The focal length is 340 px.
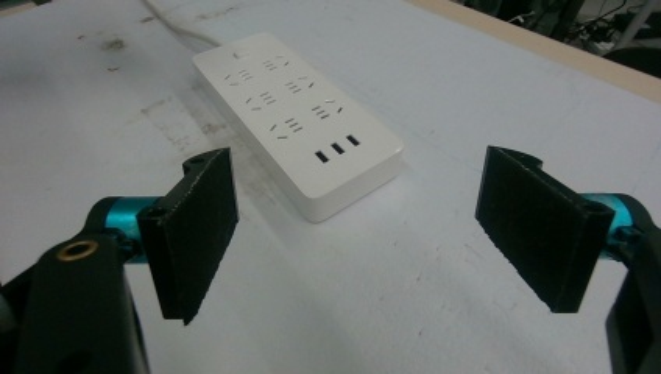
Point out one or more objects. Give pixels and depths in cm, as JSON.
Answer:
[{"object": "strip", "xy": [301, 117], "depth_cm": 26.4}]

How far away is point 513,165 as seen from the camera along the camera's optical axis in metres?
0.096

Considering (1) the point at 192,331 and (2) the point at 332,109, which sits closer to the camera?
(1) the point at 192,331

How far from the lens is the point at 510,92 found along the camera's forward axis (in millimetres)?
324

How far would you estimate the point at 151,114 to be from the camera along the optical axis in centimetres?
31.7

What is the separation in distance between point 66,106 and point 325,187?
0.286 meters

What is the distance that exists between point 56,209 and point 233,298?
16.0 centimetres

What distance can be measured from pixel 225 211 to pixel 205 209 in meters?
0.014

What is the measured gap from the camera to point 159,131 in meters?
0.301

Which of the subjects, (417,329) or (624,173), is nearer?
(417,329)

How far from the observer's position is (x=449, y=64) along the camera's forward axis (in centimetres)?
35.8

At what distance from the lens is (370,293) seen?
20.5 cm

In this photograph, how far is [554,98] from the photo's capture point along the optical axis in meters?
0.315

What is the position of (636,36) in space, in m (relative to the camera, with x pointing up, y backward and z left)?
(0.685, -1.525, -1.392)

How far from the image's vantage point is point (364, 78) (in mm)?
346

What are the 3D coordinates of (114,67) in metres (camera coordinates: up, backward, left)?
(0.132, -0.367, 0.235)

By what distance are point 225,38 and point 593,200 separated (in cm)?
41.5

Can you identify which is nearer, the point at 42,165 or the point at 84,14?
the point at 42,165
